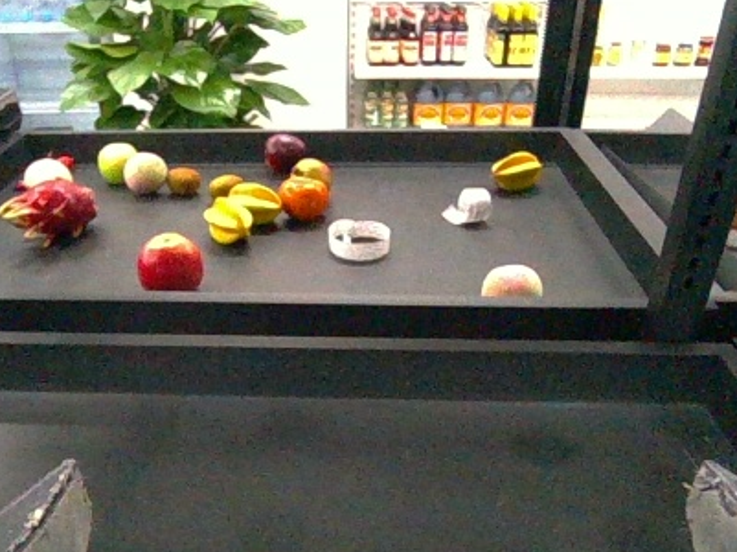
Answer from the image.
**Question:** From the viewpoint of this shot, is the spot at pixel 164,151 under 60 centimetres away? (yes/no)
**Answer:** no

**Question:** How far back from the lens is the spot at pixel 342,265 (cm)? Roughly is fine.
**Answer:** Looks like 114 centimetres.

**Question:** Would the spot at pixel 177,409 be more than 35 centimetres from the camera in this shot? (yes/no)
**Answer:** yes

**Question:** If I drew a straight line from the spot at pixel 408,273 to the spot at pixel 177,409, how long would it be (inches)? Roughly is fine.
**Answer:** Close to 17 inches.

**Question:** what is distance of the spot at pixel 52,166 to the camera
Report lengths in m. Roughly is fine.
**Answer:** That's 1.33 metres.

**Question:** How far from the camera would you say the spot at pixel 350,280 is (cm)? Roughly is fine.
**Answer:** I'd say 110 centimetres.

